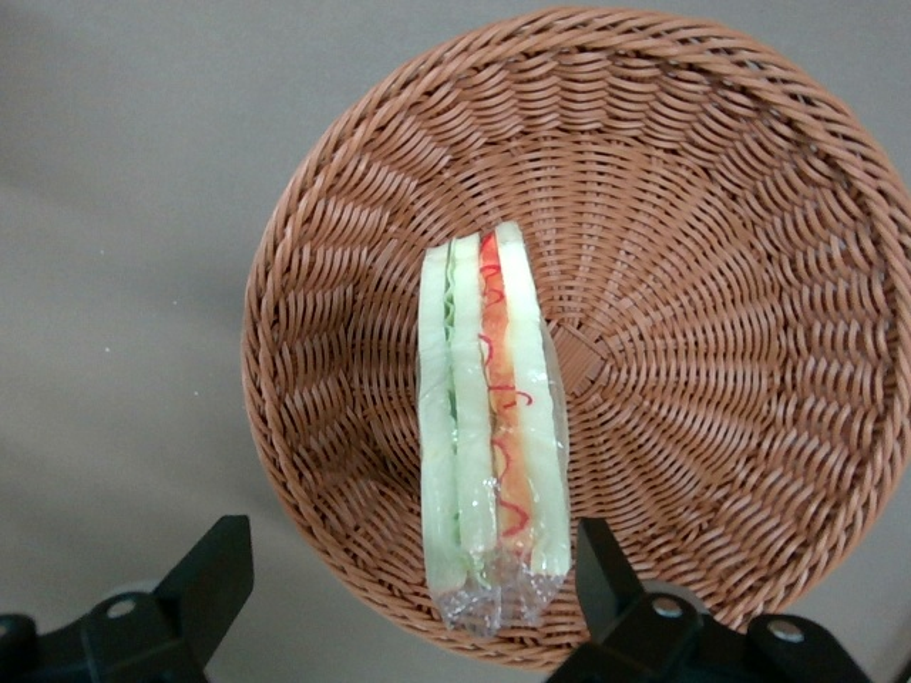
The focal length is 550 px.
In the photo, the basket seen at (711, 214) is found to the right of the gripper.
In the pointing direction, the distance still to close between the jaws and the basket seen at (711, 214) is 4.5 inches.
To bring the jaws onto the basket seen at (711, 214) vertically in the wrist view, the gripper should travel 3.9 inches up.
